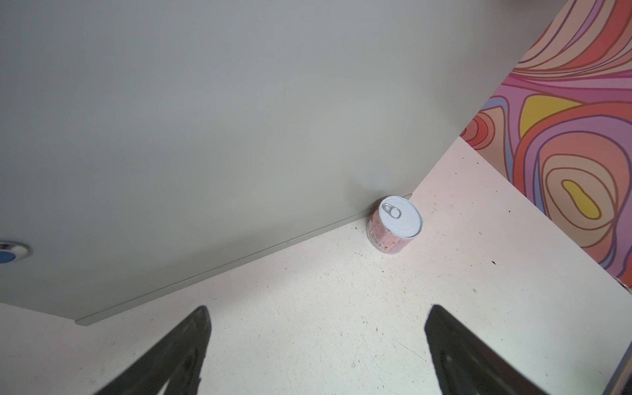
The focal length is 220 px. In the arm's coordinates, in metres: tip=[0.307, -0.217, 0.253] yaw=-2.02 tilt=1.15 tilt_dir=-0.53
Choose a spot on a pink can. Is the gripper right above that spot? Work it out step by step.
Pink can: pixel (396, 223)
Going straight down, the gripper lands at: (280, 364)
Error right in the image ≈ 0.163 m
Error up in the image ≈ 0.170 m
Image right, in the arm's axes = (cos(yaw), sin(yaw)) = (cos(-2.02), sin(-2.02)) = (-0.434, -0.901)
Image up, in the arm's axes = (-sin(yaw), cos(yaw)) = (0.901, -0.434)
Move = error right × image right + error up × image up = 0.163 × (-0.434, -0.901) + 0.170 × (0.901, -0.434) = (0.082, -0.221) m
Target = tip + move = (0.307, -0.217) + (0.082, -0.221) = (0.389, -0.438) m
Distance to move = √(0.082² + (-0.221)²) = 0.236 m
Lined up (within 0.02 m)? 0.236 ≥ 0.02, so no
